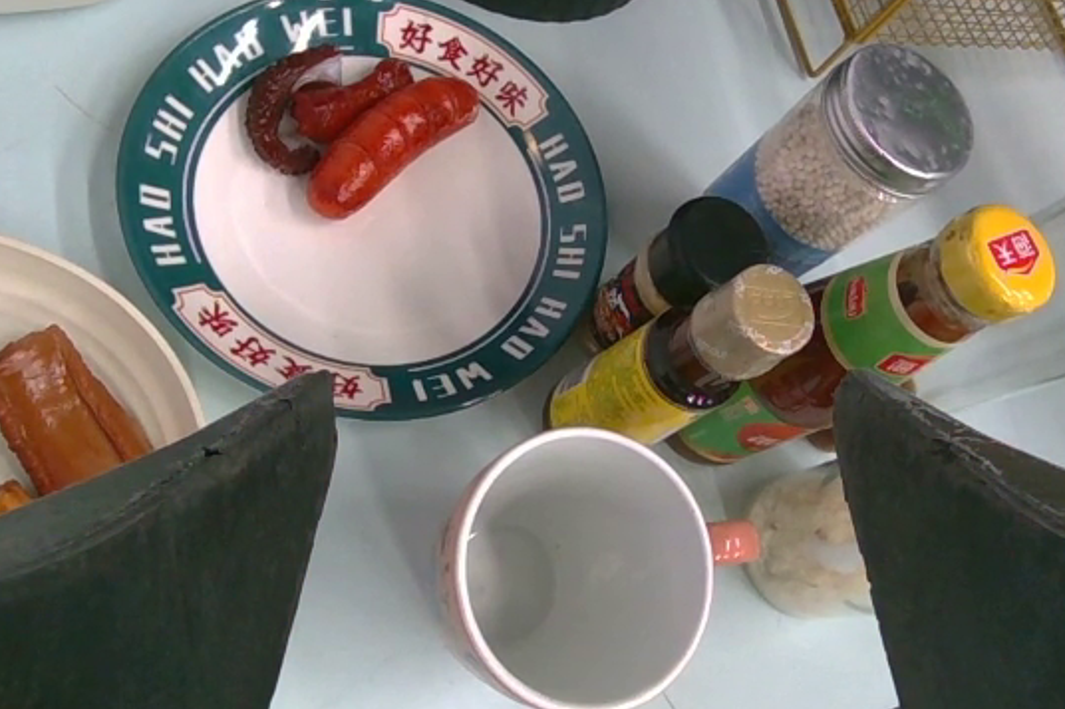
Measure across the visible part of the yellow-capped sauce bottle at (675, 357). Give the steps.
Real span ≈ 3.4 cm
Opposite edges: (654, 321), (707, 410)
Span in the image = √((707 - 654)² + (410 - 321)²) = 104 px
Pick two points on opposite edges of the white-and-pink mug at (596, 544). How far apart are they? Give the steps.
Real span ≈ 8.2 cm
Opposite edges: (503, 693), (653, 453)
Span in the image = √((653 - 503)² + (693 - 453)²) = 283 px
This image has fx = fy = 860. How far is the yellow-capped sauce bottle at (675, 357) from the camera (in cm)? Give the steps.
Depth = focal length · real span / span in the image = 860 · 3.4 / 104 = 28.1 cm
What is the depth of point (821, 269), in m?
0.454
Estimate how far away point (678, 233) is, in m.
0.303
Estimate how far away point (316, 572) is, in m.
0.316
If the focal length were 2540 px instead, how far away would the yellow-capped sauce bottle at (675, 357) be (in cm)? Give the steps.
Depth = focal length · real span / span in the image = 2540 · 3.4 / 104 = 83.0 cm
